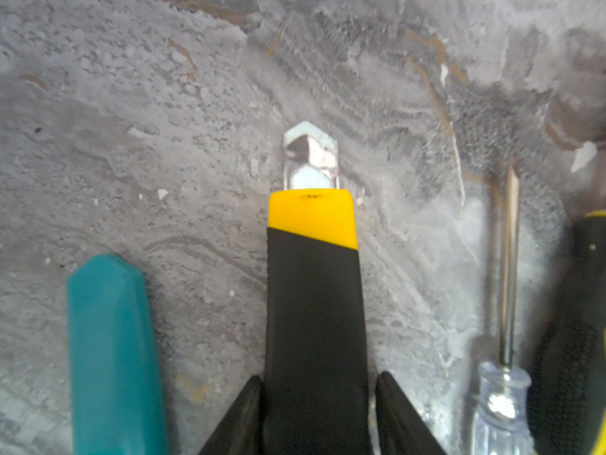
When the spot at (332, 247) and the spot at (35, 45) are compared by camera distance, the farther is the spot at (35, 45).
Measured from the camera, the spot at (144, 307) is 9.4 cm away.
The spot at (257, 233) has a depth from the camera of 9.9 cm.
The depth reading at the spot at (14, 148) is 10.1 cm.
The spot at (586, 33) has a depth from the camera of 9.7 cm.
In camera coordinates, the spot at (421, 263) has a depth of 9.7 cm.
